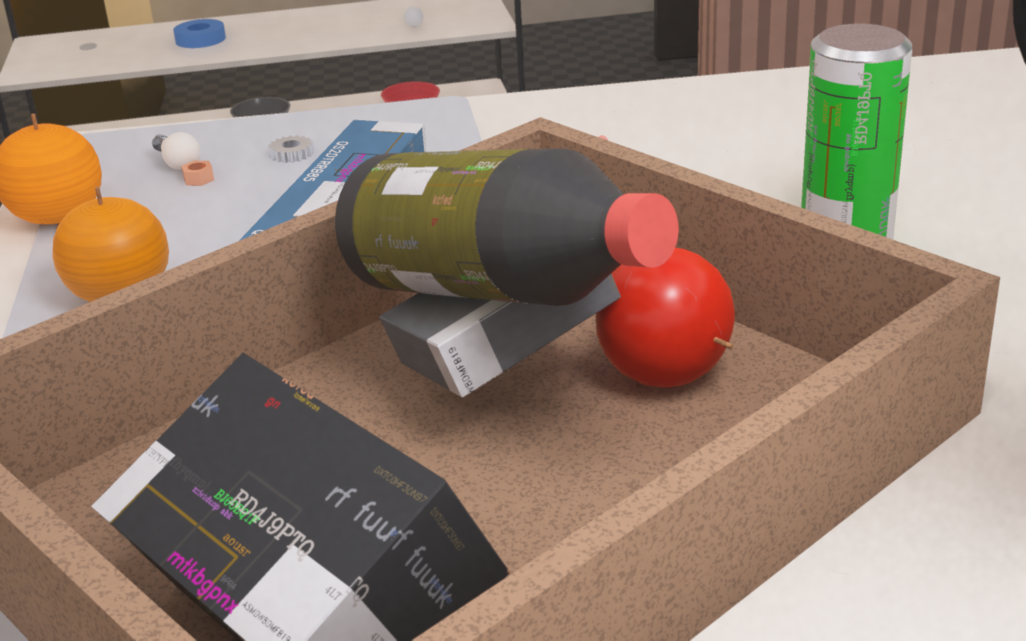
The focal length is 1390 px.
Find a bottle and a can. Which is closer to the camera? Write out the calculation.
Bottle: pixel (496, 224), depth ≈ 58.2 cm
Can: pixel (856, 125), depth ≈ 74.0 cm
Compare the depths: 58.2 < 74.0
Closer to the camera: bottle
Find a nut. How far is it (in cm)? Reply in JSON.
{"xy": [197, 173], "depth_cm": 93.6}
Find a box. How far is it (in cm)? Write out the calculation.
Pixel: (298, 519)
Endpoints: (220, 624), (389, 445)
Size in the image = sqrt((389 - 220)^2 + (624 - 445)^2) = 246 px
True size ≈ 8.6 cm
Distance from the camera = focal length * true size / size in the image = 1390 * 8.6 / 246 = 48.6 cm
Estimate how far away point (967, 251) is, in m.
0.810
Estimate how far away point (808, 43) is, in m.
2.251
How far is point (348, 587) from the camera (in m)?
0.468
